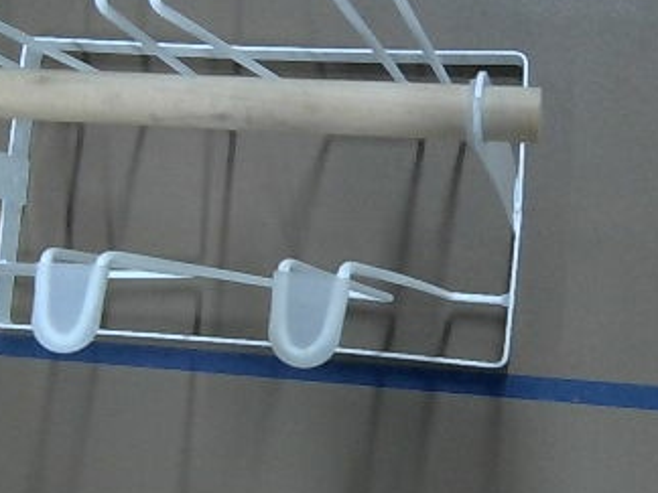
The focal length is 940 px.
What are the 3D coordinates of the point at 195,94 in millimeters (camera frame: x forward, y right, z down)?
(241, -33, -38)

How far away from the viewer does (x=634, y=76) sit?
1.269ft

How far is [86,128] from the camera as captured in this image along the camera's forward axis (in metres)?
0.44

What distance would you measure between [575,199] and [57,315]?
21.9 centimetres

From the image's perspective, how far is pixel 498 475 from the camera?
0.38 m

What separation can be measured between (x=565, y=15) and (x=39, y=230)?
25.3cm

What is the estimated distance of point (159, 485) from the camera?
1.358 feet

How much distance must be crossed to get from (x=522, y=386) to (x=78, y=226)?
21.1cm

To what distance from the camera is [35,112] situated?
25.5cm

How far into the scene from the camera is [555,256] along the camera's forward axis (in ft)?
1.27

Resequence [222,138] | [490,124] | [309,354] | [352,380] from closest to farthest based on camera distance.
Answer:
1. [490,124]
2. [309,354]
3. [352,380]
4. [222,138]

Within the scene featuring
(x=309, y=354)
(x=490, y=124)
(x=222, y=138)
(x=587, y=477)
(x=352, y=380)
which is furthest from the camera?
(x=222, y=138)

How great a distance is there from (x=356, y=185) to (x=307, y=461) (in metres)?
0.12

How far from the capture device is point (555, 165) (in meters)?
0.39

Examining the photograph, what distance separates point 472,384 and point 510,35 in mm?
151

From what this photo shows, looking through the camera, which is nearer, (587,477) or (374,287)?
(587,477)

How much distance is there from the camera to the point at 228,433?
0.41 metres

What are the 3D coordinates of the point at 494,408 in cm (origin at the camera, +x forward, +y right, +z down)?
(38.4, 6.9, 6.7)

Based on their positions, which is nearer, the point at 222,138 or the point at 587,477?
the point at 587,477

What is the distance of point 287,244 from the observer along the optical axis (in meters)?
0.41

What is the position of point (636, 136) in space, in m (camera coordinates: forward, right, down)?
(0.383, 0.128, -0.046)

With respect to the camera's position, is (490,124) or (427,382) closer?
(490,124)

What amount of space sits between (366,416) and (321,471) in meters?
0.03
